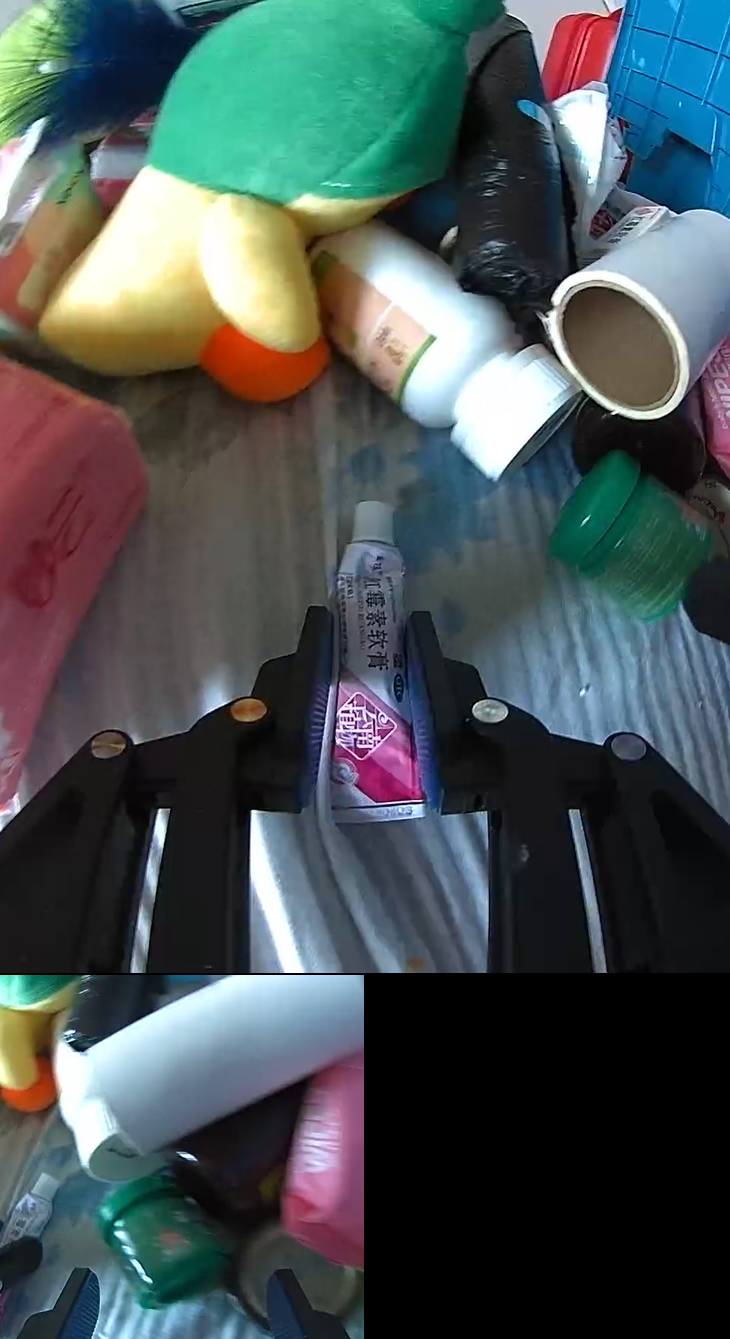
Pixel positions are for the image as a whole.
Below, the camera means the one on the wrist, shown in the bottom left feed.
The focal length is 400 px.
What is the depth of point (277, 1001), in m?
0.120
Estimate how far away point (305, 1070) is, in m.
0.133
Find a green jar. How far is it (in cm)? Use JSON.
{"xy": [167, 1242], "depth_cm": 13.8}
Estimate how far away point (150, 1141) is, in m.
0.133
